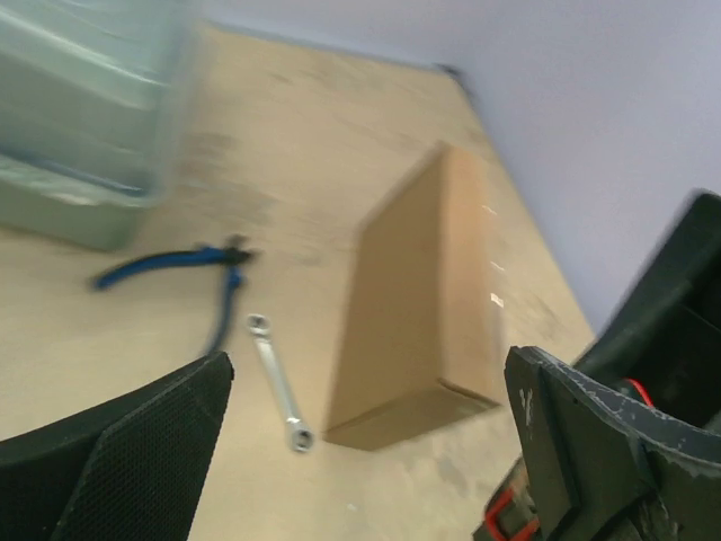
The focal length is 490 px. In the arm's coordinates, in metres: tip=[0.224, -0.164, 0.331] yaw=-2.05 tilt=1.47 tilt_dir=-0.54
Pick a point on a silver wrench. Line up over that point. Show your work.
Silver wrench: pixel (259, 327)
Where the gripper would land: (172, 507)
Offset right in the picture ≈ 0.039 m
Offset up in the picture ≈ 0.167 m
Picture right, in the arm's axes = (cos(yaw), sin(yaw)) = (cos(-2.05), sin(-2.05)) = (-0.461, -0.887)
Picture up, in the arm's axes = (-sin(yaw), cos(yaw)) = (0.887, -0.461)
Move = offset right × picture right + offset up × picture up = 0.039 × (-0.461, -0.887) + 0.167 × (0.887, -0.461) = (0.130, -0.112) m
Target = tip + move = (0.224, -0.164) + (0.130, -0.112) = (0.354, -0.276) m
Length of the move = √(0.130² + (-0.112)²) = 0.172 m
Already lined up (within 0.02 m)? 0.172 ≥ 0.02, so no
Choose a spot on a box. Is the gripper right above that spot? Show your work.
Box: pixel (419, 372)
Where the gripper would land: (172, 507)
Offset right in the picture ≈ 0.129 m
Offset up in the picture ≈ 0.086 m
Picture right, in the arm's axes = (cos(yaw), sin(yaw)) = (cos(-2.05), sin(-2.05)) = (-0.461, -0.887)
Picture up, in the arm's axes = (-sin(yaw), cos(yaw)) = (0.887, -0.461)
Move = offset right × picture right + offset up × picture up = 0.129 × (-0.461, -0.887) + 0.086 × (0.887, -0.461) = (0.017, -0.154) m
Target = tip + move = (0.224, -0.164) + (0.017, -0.154) = (0.241, -0.318) m
Length of the move = √(0.017² + (-0.154)²) = 0.155 m
Lined up (within 0.02 m)? 0.155 ≥ 0.02, so no
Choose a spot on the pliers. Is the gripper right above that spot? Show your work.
Pliers: pixel (230, 256)
Where the gripper would land: (172, 507)
Offset right in the picture ≈ -0.008 m (measured parallel to the ground, though from here the point appears right of the landing spot)
Offset up in the picture ≈ 0.225 m
Picture right, in the arm's axes = (cos(yaw), sin(yaw)) = (cos(-2.05), sin(-2.05)) = (-0.461, -0.887)
Picture up, in the arm's axes = (-sin(yaw), cos(yaw)) = (0.887, -0.461)
Move = offset right × picture right + offset up × picture up = -0.008 × (-0.461, -0.887) + 0.225 × (0.887, -0.461) = (0.203, -0.097) m
Target = tip + move = (0.224, -0.164) + (0.203, -0.097) = (0.427, -0.261) m
Length of the move = √(0.203² + (-0.097)²) = 0.225 m
Lined up (within 0.02 m)? 0.225 ≥ 0.02, so no
